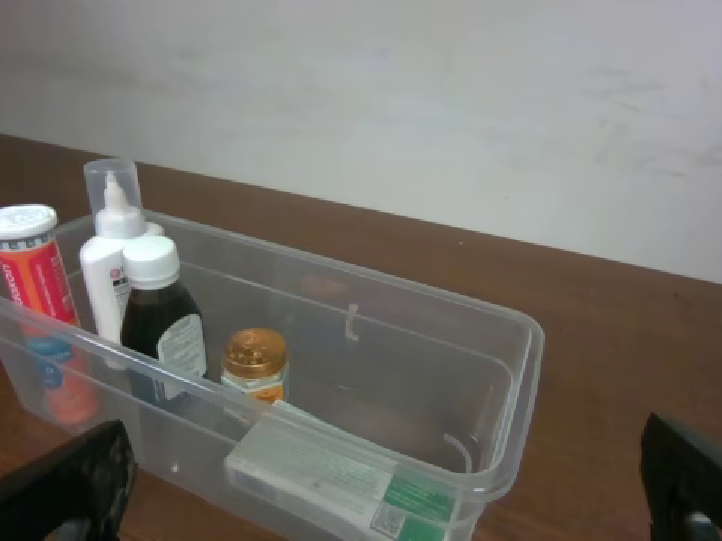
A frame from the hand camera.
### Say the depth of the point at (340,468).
242 millimeters.

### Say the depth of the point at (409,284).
286 millimeters.

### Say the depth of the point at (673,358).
419 millimeters.

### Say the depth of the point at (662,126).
502 millimeters.

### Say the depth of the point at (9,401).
329 millimeters.

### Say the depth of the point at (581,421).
346 millimeters.

